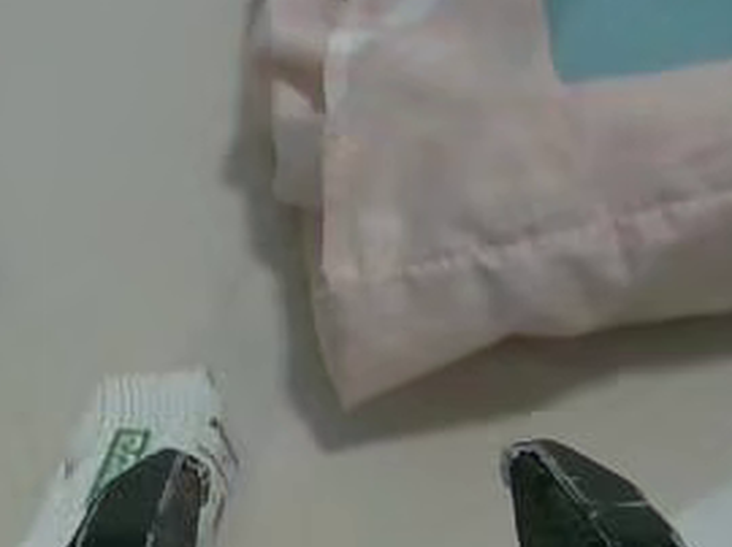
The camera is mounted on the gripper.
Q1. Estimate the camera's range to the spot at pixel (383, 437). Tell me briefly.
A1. 28.9 centimetres, roughly.

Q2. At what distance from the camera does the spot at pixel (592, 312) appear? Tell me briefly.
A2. About 25.8 centimetres.

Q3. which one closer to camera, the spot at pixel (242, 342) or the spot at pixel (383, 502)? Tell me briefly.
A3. The closer one is the spot at pixel (383, 502).

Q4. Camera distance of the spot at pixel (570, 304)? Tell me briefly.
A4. Approximately 25.4 centimetres.

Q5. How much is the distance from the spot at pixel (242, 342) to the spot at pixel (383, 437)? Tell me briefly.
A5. I'd say 5.6 centimetres.

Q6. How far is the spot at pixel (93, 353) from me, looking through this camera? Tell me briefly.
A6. Close to 32.3 centimetres.

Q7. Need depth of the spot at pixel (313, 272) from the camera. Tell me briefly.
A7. Depth: 28.3 centimetres.

